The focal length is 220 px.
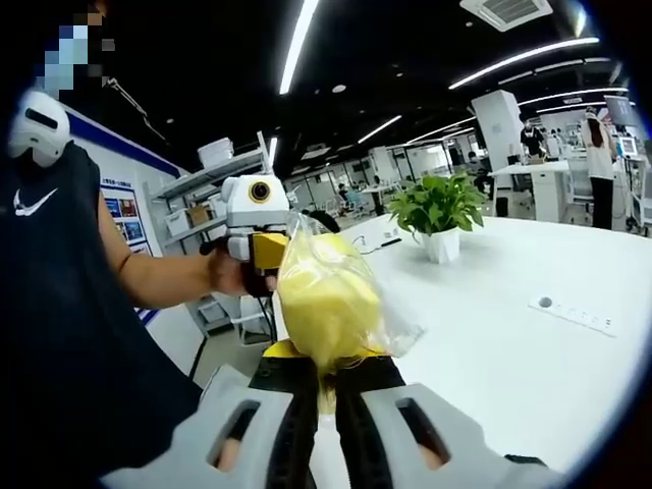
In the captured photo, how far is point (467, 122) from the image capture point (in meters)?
4.260

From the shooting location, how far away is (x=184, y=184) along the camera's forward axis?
2.098 m

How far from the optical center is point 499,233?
74.7 cm

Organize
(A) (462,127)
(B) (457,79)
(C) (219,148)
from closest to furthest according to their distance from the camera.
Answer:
(C) (219,148), (B) (457,79), (A) (462,127)

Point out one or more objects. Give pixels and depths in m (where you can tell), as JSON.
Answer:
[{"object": "potted plant", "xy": [440, 209], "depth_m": 0.631}, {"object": "clear plastic bag", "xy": [331, 295]}, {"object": "flush socket strip", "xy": [575, 314]}, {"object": "white table", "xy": [509, 346]}]

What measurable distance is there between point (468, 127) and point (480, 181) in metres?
2.060

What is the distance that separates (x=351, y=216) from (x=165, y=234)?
424.0 centimetres

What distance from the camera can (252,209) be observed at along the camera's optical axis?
0.801ft

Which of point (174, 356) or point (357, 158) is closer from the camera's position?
point (174, 356)

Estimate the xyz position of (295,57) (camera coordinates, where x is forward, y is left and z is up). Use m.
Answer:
(1.713, 0.350, 2.027)

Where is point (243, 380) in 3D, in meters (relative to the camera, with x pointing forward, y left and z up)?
(0.305, 0.150, -0.251)

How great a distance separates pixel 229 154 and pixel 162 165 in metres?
1.373

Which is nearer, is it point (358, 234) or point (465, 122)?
point (358, 234)

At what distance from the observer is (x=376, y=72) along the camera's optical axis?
2.543 meters

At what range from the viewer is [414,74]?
2.626 m

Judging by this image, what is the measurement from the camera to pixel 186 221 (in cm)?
203.7

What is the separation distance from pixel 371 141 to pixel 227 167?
4560 millimetres

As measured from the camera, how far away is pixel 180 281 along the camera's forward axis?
12.28 inches
